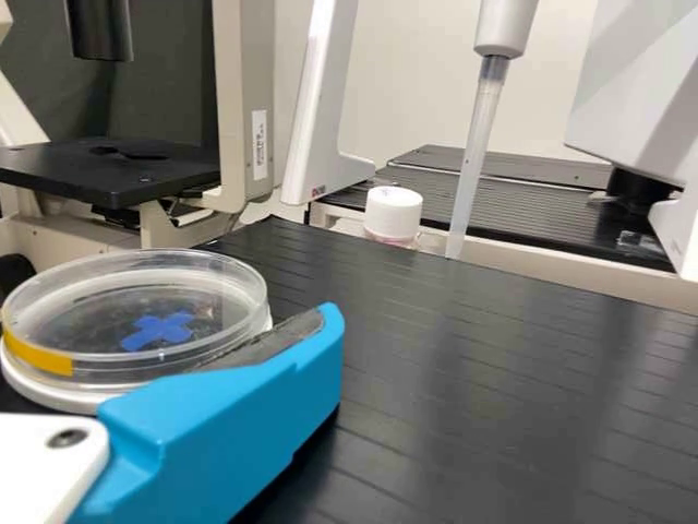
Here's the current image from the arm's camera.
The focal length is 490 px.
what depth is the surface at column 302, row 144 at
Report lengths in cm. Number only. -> 39.5
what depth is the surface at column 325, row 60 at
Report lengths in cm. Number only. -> 38.3
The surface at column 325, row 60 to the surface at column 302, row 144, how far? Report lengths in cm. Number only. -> 6.6
